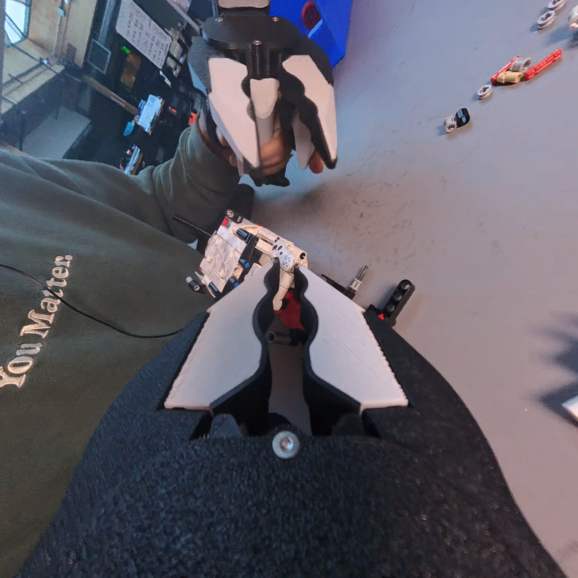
When pixel (158, 289) and pixel (122, 48) are compared by camera distance, the farther is pixel (122, 48).
The estimated depth of pixel (424, 28) from the camera is 22.7 centimeters.
From the lens, pixel (11, 565) is about 15.6 centimeters away.
